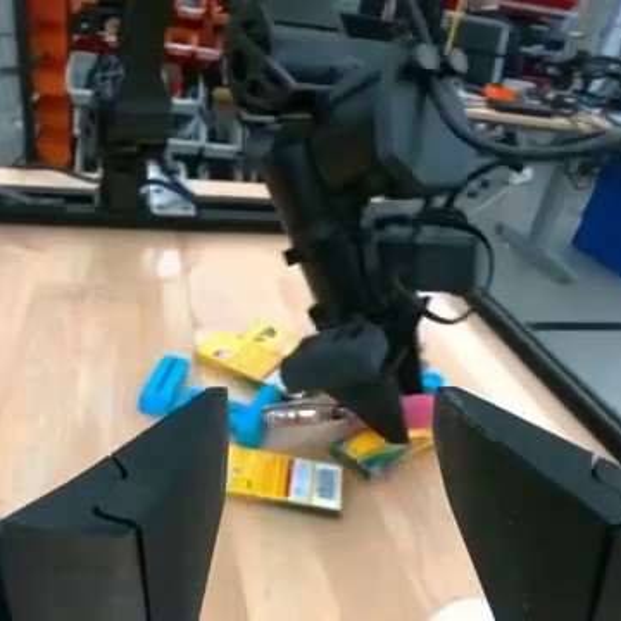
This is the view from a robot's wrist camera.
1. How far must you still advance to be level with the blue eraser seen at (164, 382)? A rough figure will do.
About 27 centimeters, forward only.
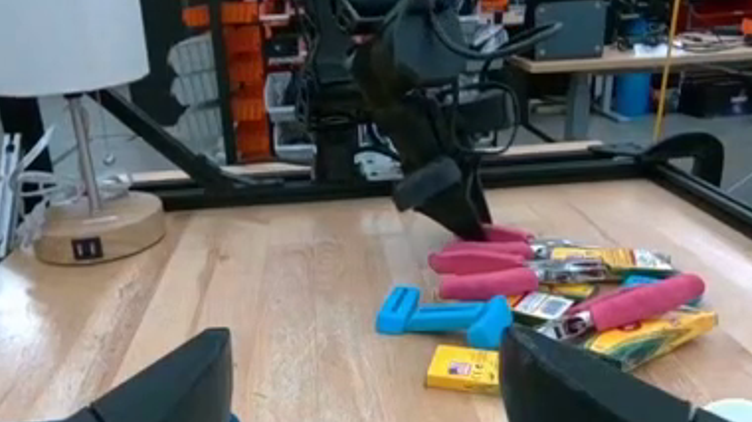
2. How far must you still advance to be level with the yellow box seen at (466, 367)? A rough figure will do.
About 25 centimeters, forward only.
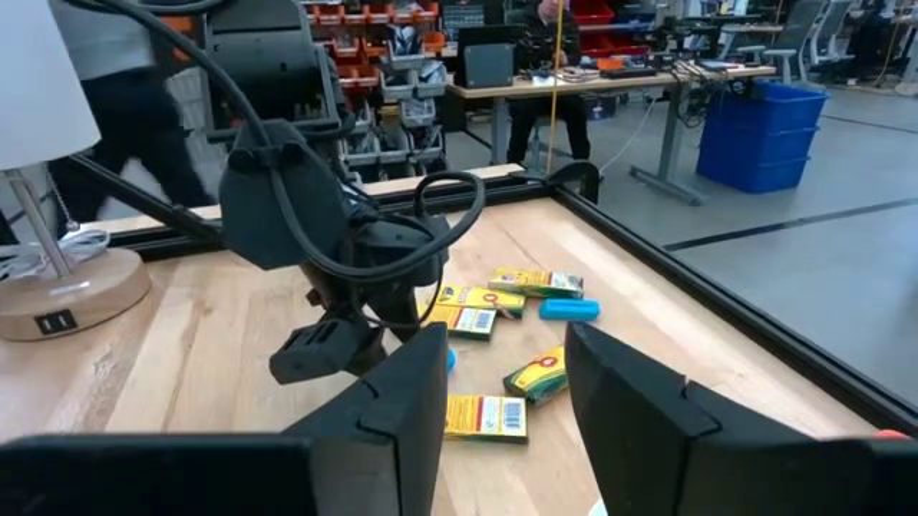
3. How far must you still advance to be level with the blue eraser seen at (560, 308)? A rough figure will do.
About 31 centimeters, forward only.
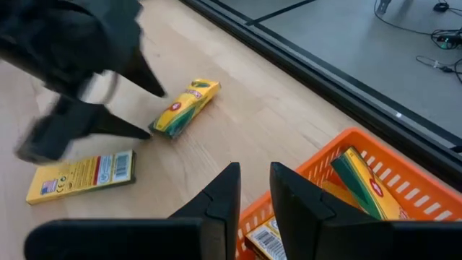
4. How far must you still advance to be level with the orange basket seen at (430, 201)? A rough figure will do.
About 4 centimeters, forward only.
